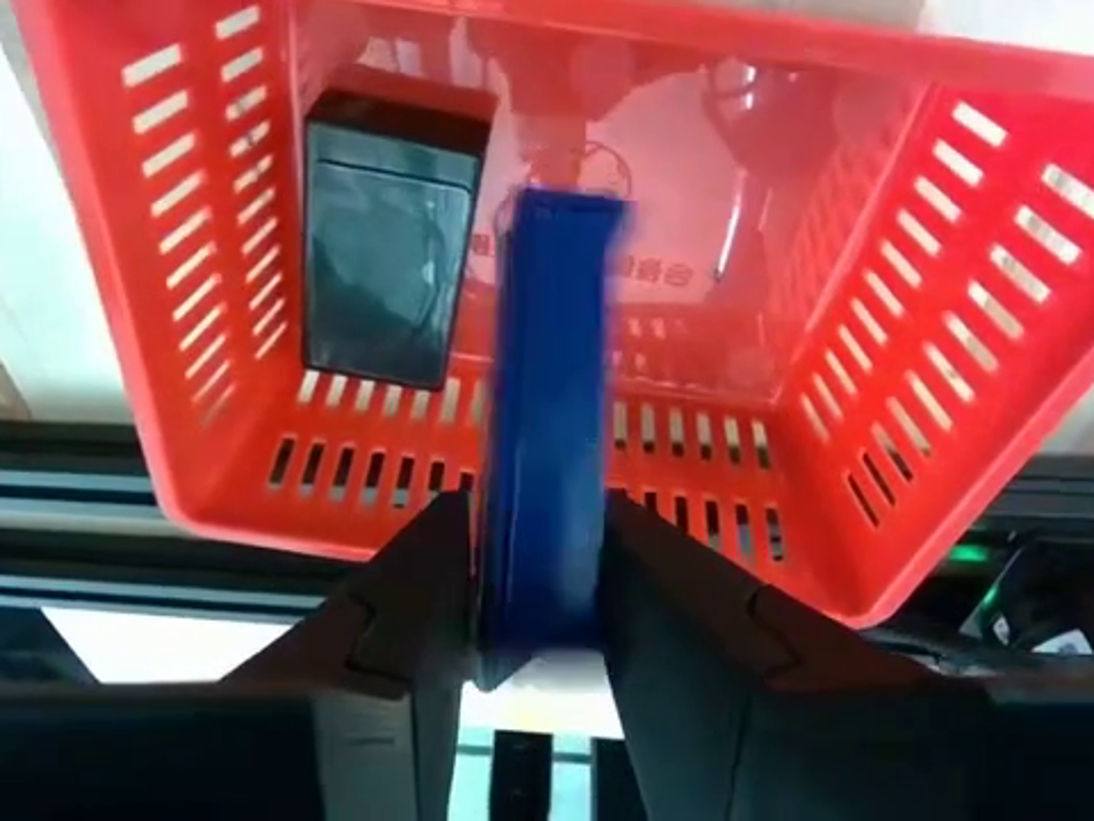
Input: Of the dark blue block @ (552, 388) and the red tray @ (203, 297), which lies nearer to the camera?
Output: the dark blue block
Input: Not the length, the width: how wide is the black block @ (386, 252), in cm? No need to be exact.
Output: approximately 3 centimeters
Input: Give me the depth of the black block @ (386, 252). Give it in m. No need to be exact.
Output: approximately 0.15 meters
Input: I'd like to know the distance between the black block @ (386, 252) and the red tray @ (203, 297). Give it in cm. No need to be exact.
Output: approximately 4 centimeters
